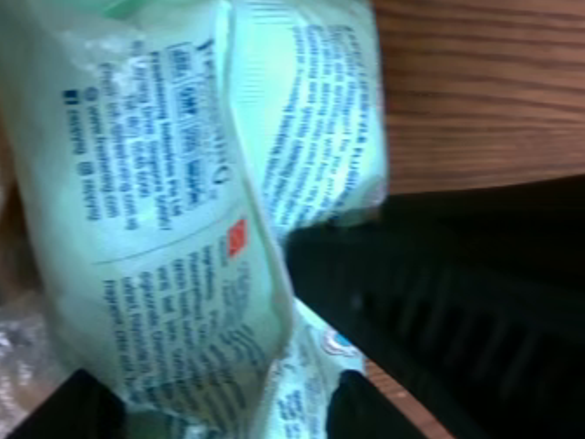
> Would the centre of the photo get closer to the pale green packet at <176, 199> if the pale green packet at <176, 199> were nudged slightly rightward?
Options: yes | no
yes
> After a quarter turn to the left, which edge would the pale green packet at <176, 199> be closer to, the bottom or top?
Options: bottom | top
bottom
